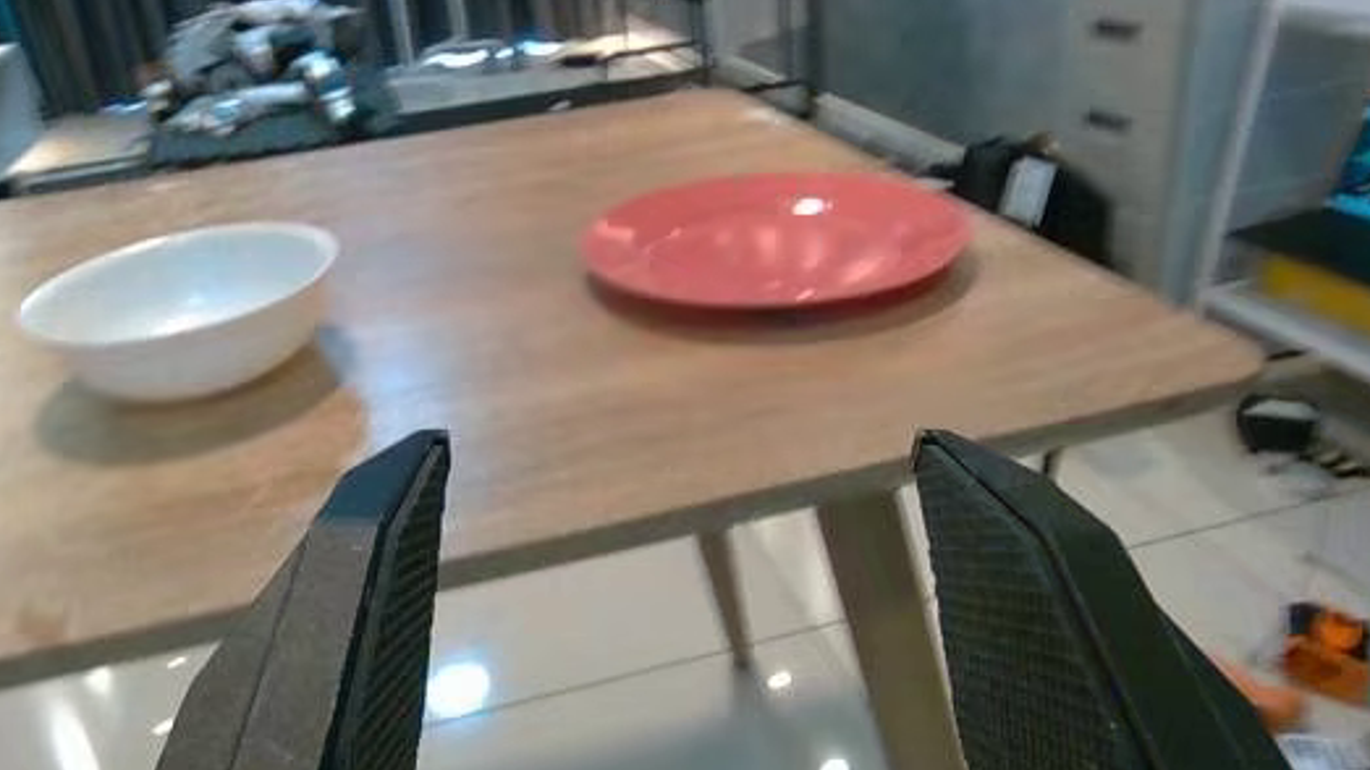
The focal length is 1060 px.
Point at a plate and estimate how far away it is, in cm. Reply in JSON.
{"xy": [776, 242], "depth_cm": 57.3}
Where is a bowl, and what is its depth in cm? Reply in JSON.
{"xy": [179, 305], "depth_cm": 54.3}
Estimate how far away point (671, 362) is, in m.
0.468
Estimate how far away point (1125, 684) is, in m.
0.070
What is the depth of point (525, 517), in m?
0.372
